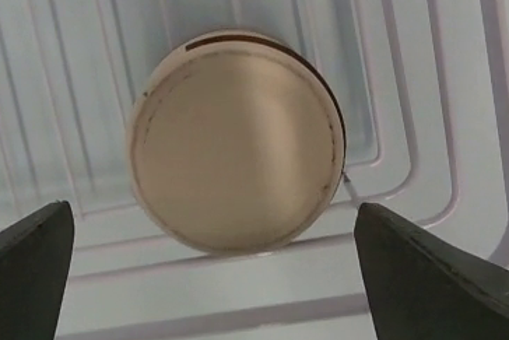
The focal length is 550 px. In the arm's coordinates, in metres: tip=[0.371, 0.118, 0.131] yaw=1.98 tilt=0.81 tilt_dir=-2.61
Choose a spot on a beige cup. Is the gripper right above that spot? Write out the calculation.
Beige cup: pixel (237, 140)
Where the gripper would land: (219, 207)
Gap right in the picture ≈ 0.005 m
Gap up in the picture ≈ 0.020 m
Picture right, in the arm's axes = (cos(yaw), sin(yaw)) = (cos(1.98), sin(1.98)) = (-0.398, 0.917)
Picture up, in the arm's axes = (-sin(yaw), cos(yaw)) = (-0.917, -0.398)
Move = gap right × picture right + gap up × picture up = 0.005 × (-0.398, 0.917) + 0.020 × (-0.917, -0.398) = (-0.020, -0.003) m
Target = tip + move = (0.371, 0.118) + (-0.020, -0.003) = (0.351, 0.115) m
Distance to move = √((-0.020)² + (-0.003)²) = 0.02022 m
Lined up (within 0.02 m)? 0.02022 ≥ 0.02, so no
